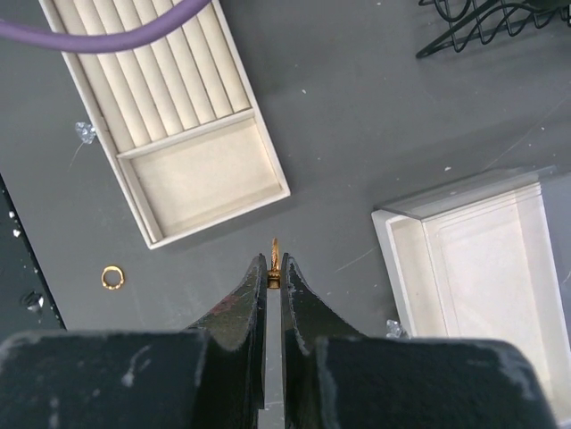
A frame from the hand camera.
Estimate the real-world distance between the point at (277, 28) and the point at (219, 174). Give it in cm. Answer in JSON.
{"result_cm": 14.3}

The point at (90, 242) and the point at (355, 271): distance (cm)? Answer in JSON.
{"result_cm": 25.5}

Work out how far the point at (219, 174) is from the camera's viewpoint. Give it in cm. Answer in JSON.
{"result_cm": 31.9}

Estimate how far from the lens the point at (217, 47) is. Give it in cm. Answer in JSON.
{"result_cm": 30.1}

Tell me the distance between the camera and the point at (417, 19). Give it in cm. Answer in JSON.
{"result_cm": 32.5}

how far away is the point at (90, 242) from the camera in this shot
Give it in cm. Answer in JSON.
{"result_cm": 32.4}

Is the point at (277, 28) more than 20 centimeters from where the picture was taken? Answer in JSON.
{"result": true}

